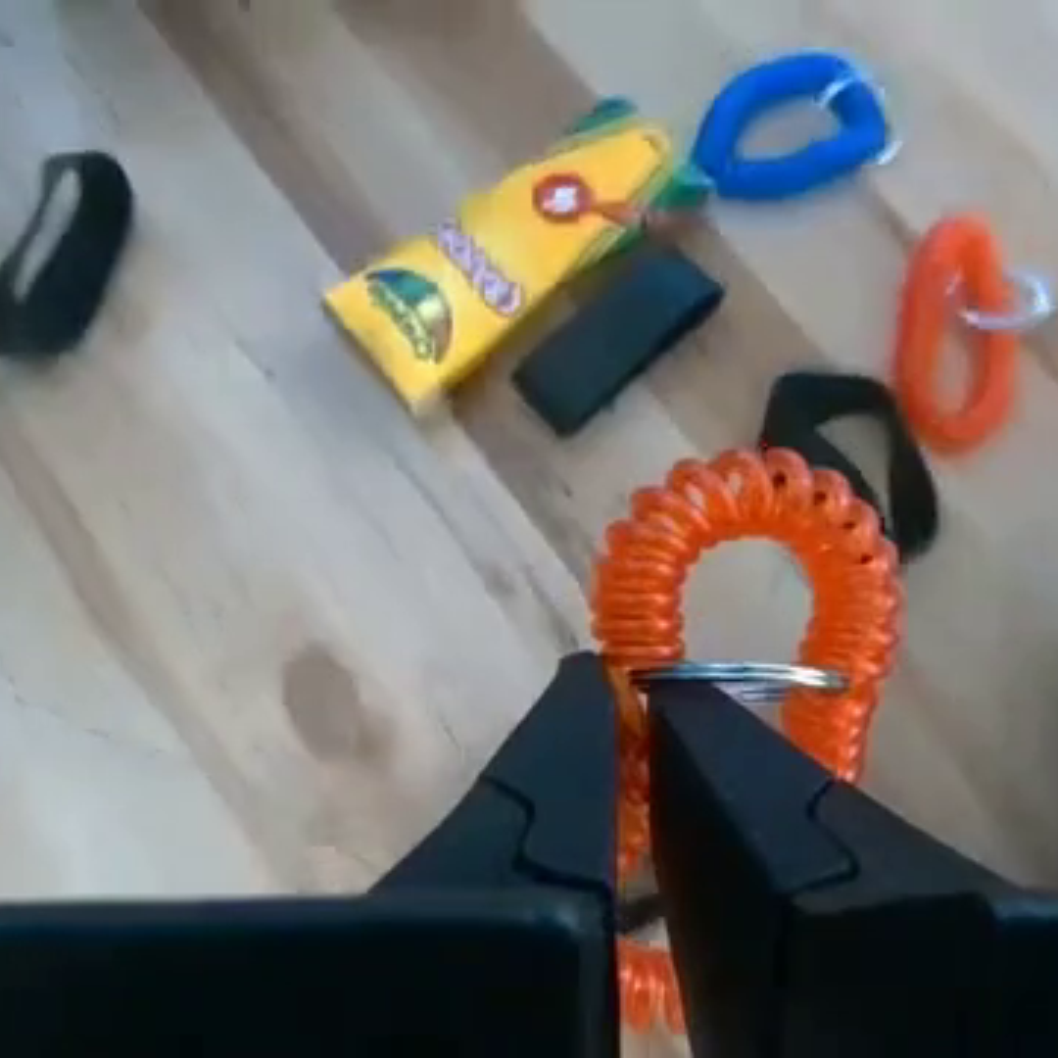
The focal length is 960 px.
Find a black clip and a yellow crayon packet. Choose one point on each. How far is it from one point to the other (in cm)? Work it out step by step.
Black clip: at (618, 330), depth ≈ 23.0 cm
Yellow crayon packet: at (480, 260), depth ≈ 23.1 cm
Offset across the image ≈ 3.8 cm
Depth offset = 23.1 - 23.0 = 0.1 cm
Distance = sqrt(offset across the image^2 + depth offset^2) = sqrt(3.8^2 + 0.1^2) = 3.8 cm
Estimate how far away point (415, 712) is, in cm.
22.2
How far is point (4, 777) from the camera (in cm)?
21.6
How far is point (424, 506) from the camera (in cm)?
23.5
